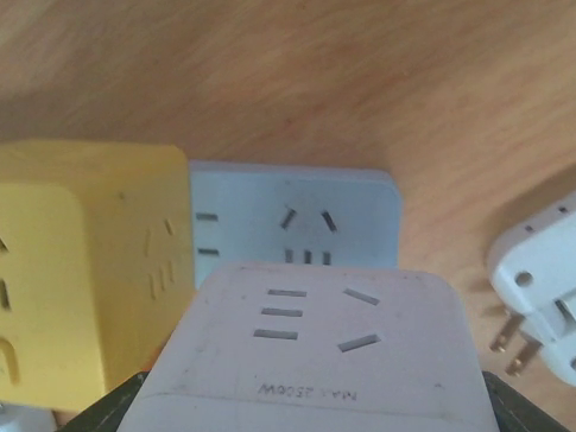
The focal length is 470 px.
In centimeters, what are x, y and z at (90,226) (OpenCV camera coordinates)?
(-4.3, 0.2, 10.3)

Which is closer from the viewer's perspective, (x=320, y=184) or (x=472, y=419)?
(x=472, y=419)

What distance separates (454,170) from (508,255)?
36 mm

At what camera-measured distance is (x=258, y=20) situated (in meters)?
0.166

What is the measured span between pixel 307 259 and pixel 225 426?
95mm

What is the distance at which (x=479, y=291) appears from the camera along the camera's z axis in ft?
0.582

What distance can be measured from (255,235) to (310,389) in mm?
92

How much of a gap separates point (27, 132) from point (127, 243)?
0.108 meters

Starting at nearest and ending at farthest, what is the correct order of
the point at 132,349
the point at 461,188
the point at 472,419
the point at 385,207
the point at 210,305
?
1. the point at 472,419
2. the point at 210,305
3. the point at 132,349
4. the point at 385,207
5. the point at 461,188

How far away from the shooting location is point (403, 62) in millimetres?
161

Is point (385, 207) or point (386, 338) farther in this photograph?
point (385, 207)

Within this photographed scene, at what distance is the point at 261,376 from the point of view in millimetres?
74

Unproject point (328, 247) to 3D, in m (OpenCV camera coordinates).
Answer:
(0.014, 0.011, 0.155)

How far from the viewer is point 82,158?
5.29 inches

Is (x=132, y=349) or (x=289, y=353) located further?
(x=132, y=349)

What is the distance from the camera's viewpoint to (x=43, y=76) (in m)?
0.187

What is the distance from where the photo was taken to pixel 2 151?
0.468 ft

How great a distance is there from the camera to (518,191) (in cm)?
16.5

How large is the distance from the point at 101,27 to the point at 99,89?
22 mm

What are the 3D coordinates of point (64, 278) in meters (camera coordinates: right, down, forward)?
(-0.050, 0.014, 0.106)

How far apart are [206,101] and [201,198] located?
41mm

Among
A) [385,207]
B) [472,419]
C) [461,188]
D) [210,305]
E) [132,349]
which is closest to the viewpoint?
[472,419]

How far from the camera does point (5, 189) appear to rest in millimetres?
103
